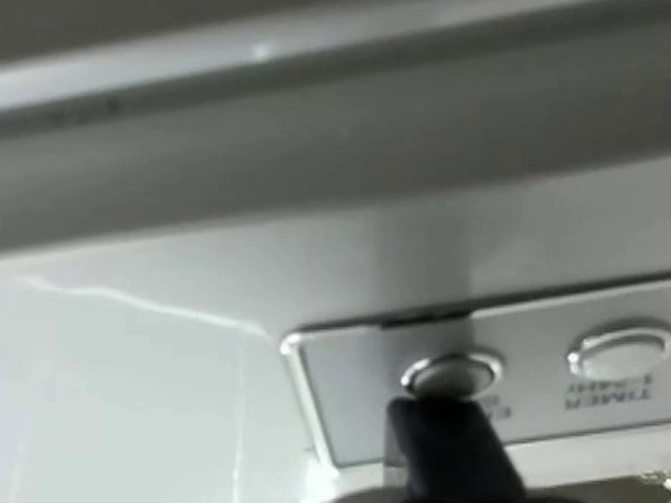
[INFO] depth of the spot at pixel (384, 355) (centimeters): 16.2
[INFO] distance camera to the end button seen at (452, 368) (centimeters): 16.5
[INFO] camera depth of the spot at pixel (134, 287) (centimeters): 14.4
